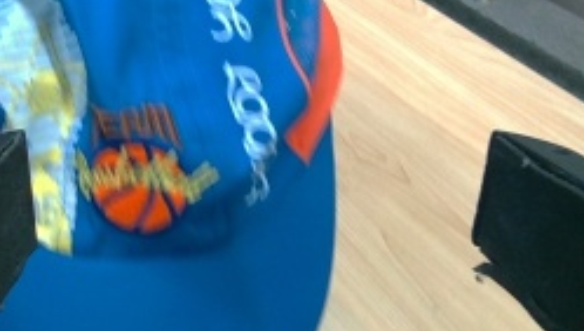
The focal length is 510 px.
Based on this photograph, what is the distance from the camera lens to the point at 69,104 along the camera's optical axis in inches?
6.24

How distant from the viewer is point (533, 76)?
0.503m

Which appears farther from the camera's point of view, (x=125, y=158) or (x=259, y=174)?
(x=259, y=174)

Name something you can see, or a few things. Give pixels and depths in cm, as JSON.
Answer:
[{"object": "cap", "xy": [184, 120], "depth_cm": 15.2}]

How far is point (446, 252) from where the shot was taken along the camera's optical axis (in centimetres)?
38.7

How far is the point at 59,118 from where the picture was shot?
0.159m

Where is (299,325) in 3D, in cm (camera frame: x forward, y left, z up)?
(20.8, -0.2, -6.2)

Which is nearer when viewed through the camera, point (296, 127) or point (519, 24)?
point (296, 127)

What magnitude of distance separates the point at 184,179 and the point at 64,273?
0.058 m

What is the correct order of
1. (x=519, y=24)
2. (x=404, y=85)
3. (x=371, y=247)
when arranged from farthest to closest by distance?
(x=519, y=24), (x=404, y=85), (x=371, y=247)

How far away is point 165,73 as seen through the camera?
0.151 metres

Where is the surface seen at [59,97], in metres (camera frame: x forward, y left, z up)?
(0.158, 0.077, 0.022)

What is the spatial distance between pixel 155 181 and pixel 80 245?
3.9cm

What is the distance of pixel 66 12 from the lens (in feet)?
0.459

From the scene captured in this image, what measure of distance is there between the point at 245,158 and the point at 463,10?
5.064ft

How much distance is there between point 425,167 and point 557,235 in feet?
1.151

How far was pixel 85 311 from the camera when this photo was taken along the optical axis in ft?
0.563

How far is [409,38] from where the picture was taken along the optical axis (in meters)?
0.513
